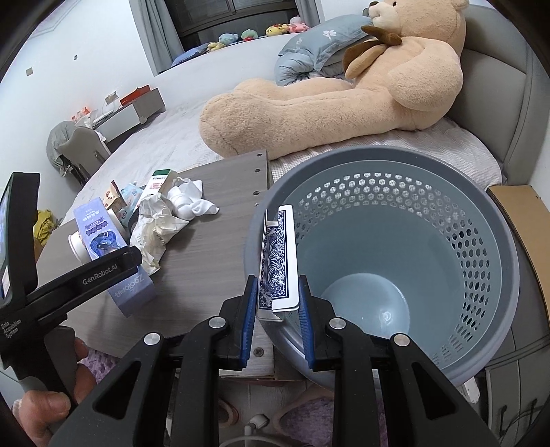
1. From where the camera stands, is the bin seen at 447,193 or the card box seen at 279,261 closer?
In this photo, of the bin seen at 447,193 and the card box seen at 279,261, the one closer to the camera is the card box.
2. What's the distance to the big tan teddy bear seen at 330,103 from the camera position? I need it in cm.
The big tan teddy bear seen at 330,103 lies at roughly 42 cm from the camera.
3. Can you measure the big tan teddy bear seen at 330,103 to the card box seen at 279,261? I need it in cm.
The straight-line distance between the big tan teddy bear seen at 330,103 and the card box seen at 279,261 is 46 cm.
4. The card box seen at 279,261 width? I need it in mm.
The breadth of the card box seen at 279,261 is about 24 mm.
